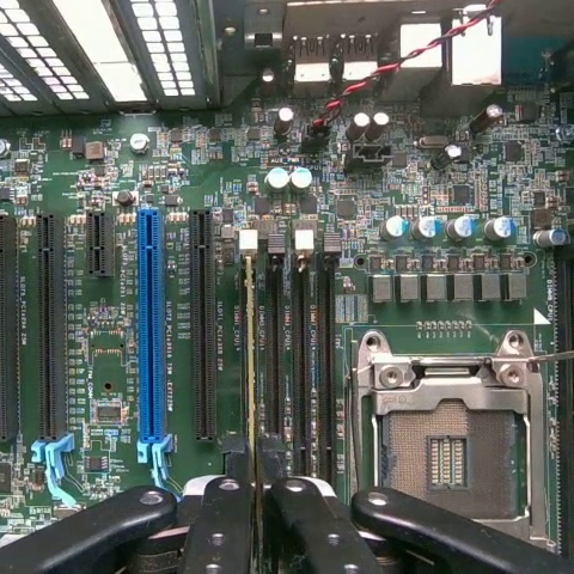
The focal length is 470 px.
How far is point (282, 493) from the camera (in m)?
0.11
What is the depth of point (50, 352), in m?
0.18
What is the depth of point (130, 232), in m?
0.19
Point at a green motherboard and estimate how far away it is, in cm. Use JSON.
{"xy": [117, 179], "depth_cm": 19.3}
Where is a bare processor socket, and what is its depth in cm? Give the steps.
Position in the image: (447, 449)
Opposite edges: (352, 438), (544, 438)
Span in pixels = 544 − 352 = 192 px
Real span ≈ 7.6 cm
Distance = focal length × real span ÷ span in pixels = 470 × 7.6 ÷ 192 = 18.6 cm
